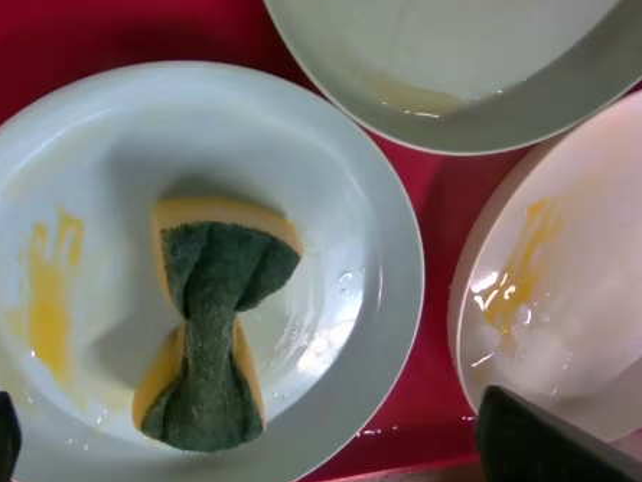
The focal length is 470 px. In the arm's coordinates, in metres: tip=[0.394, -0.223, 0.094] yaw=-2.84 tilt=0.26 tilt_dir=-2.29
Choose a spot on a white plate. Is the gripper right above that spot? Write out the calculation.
White plate: at (155, 132)
Going straight down, the gripper lands at: (205, 287)
Gap right in the image ≈ -0.013 m
Gap up in the image ≈ 0.049 m
Image right, in the arm's axes = (cos(yaw), sin(yaw)) = (cos(-2.84), sin(-2.84)) = (-0.955, -0.297)
Image up, in the arm's axes = (-sin(yaw), cos(yaw)) = (0.297, -0.955)
Move = gap right * image right + gap up * image up = -0.013 * (-0.955, -0.297) + 0.049 * (0.297, -0.955) = (0.027, -0.043) m
Target = tip + move = (0.394, -0.223) + (0.027, -0.043) = (0.421, -0.266) m
Length of the move = sqrt(0.027^2 + (-0.043)^2) = 0.051 m
Lined up (within 0.02 m)? 0.051 >= 0.02, so no
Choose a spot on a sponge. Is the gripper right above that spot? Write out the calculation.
Sponge: at (228, 253)
Going straight down, the gripper lands at: (205, 287)
Gap right in the image ≈ 0.009 m
Gap up in the image ≈ 0.012 m
Image right, in the arm's axes = (cos(yaw), sin(yaw)) = (cos(-2.84), sin(-2.84)) = (-0.955, -0.297)
Image up, in the arm's axes = (-sin(yaw), cos(yaw)) = (0.297, -0.955)
Move = gap right * image right + gap up * image up = 0.009 * (-0.955, -0.297) + 0.012 * (0.297, -0.955) = (-0.005, -0.014) m
Target = tip + move = (0.394, -0.223) + (-0.005, -0.014) = (0.389, -0.237) m
Length of the move = sqrt((-0.005)^2 + (-0.014)^2) = 0.015 m
Lined up (within 0.02 m)? 0.015 < 0.02, so yes
